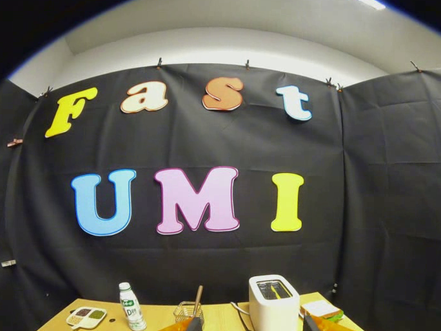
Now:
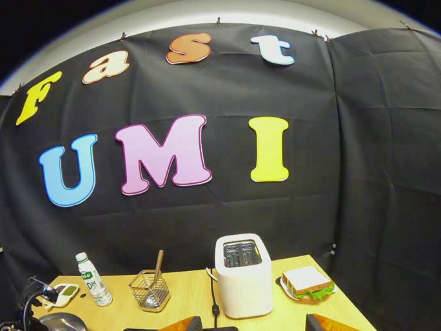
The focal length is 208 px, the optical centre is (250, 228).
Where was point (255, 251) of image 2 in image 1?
[283, 288]
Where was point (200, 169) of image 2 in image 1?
[230, 218]
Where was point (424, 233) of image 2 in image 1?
[412, 270]
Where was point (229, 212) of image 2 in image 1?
[251, 256]
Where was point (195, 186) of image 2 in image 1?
[224, 232]
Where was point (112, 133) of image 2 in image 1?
[151, 172]
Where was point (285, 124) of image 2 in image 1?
[301, 180]
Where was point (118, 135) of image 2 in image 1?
[158, 176]
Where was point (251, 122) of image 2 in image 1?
[274, 177]
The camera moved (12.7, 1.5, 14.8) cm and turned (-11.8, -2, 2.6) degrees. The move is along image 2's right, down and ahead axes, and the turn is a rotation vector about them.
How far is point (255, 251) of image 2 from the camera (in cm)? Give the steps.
Same point in image 1: (283, 288)
Lens distortion: too large to triangulate
Depth by eye ≈ 52.8 cm
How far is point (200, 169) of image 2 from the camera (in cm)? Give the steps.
Same point in image 1: (230, 218)
Lens distortion: too large to triangulate
Depth by eye ≈ 76.4 cm
